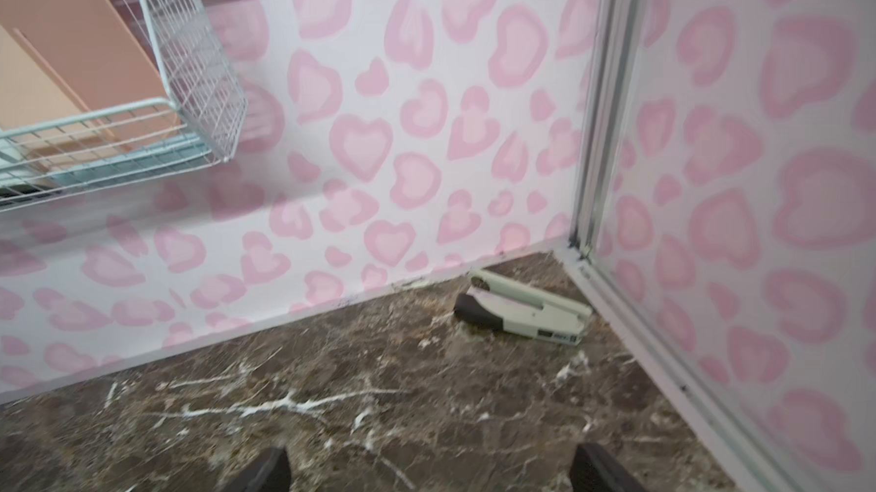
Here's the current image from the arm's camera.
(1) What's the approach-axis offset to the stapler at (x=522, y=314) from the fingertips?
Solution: about 26.1 centimeters
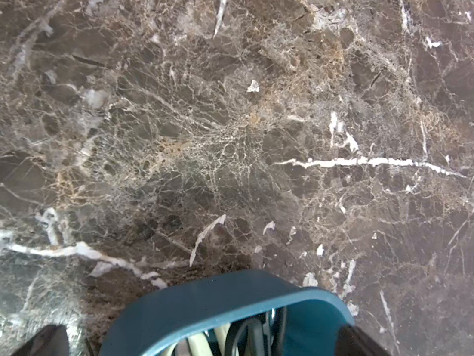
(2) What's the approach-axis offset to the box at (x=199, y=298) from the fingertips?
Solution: about 5.5 centimeters
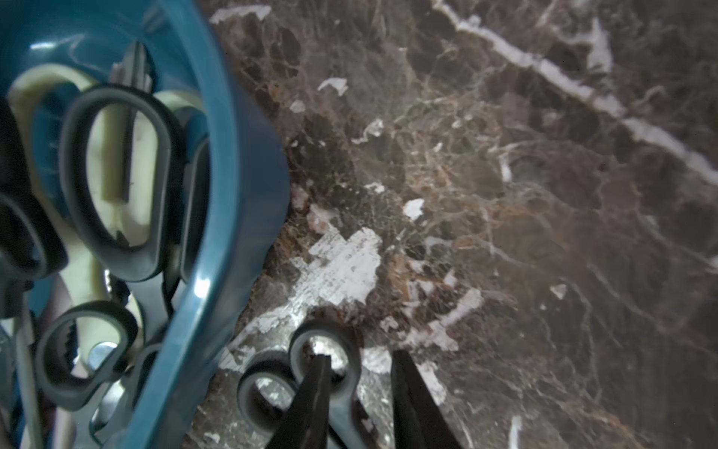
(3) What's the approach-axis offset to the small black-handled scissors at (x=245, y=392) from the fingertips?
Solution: about 1.2 centimeters
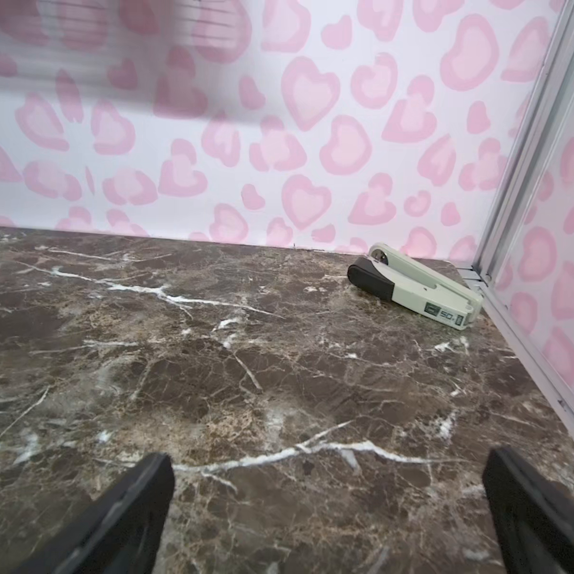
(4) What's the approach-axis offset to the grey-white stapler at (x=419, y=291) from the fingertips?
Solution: about 25.8 centimeters
